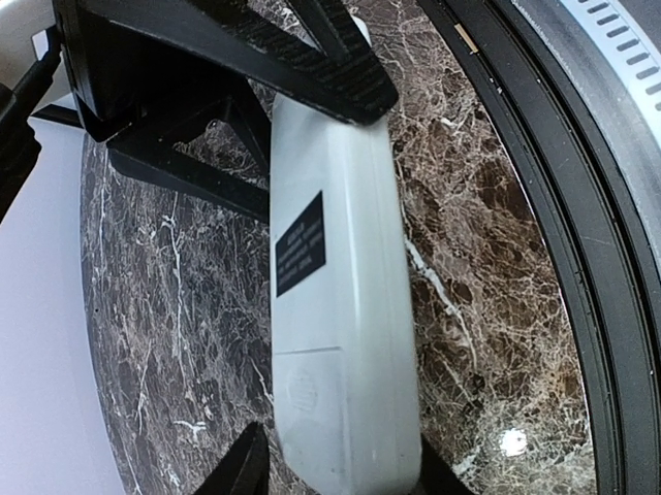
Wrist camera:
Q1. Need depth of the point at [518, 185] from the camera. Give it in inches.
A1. 7.1 inches

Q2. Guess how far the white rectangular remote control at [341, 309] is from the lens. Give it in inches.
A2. 2.6 inches

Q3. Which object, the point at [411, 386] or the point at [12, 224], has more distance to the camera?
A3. the point at [12, 224]

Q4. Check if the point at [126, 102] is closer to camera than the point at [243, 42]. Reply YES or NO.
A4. NO

